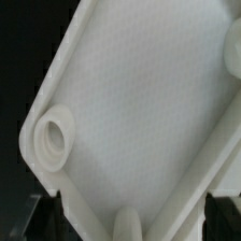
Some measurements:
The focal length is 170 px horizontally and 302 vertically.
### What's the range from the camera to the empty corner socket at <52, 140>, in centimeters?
Roughly 19 cm.

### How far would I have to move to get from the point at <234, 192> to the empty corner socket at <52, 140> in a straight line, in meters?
Roughly 0.19 m.

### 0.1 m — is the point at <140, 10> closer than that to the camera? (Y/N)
N.

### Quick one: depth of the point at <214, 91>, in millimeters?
Roughly 180 mm.

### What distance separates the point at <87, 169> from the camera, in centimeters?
Roughly 20 cm.

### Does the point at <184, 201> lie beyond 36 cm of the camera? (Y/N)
N.

